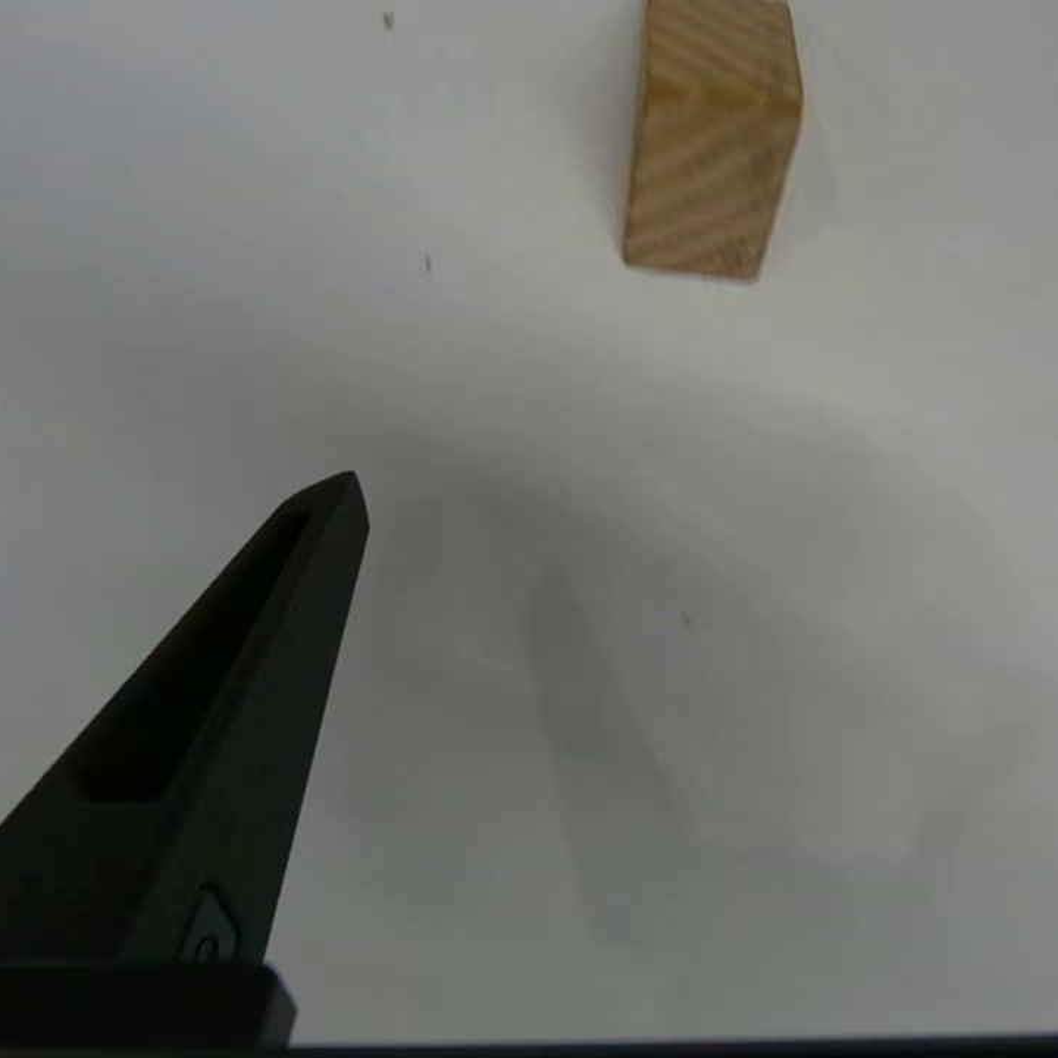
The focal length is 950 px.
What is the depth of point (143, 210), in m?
0.160
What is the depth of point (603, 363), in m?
0.173
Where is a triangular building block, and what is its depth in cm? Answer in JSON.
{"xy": [711, 141], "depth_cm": 15.1}
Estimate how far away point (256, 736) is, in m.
0.085
